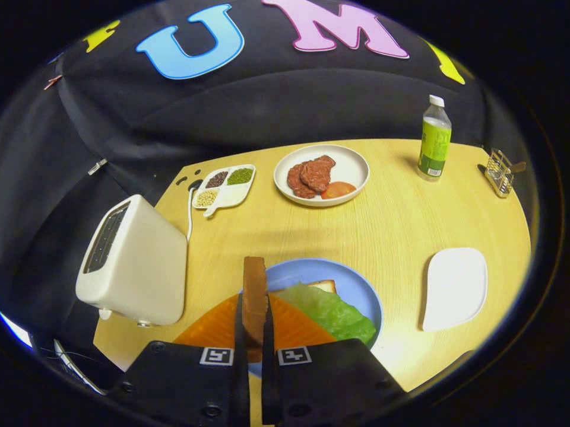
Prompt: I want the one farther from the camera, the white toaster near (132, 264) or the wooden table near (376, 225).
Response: wooden table

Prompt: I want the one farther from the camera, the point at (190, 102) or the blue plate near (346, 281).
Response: point at (190, 102)

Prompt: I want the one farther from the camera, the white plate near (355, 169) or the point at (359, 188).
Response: white plate near (355, 169)

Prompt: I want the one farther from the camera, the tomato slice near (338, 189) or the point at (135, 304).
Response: tomato slice near (338, 189)

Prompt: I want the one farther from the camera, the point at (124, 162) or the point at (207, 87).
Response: point at (124, 162)

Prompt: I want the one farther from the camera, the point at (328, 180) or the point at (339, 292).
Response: point at (328, 180)

